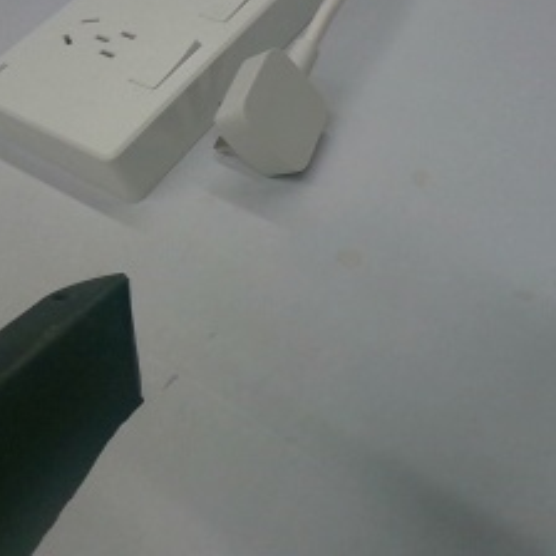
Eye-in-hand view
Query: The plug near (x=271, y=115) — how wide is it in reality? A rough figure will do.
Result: I'd estimate 4 cm.
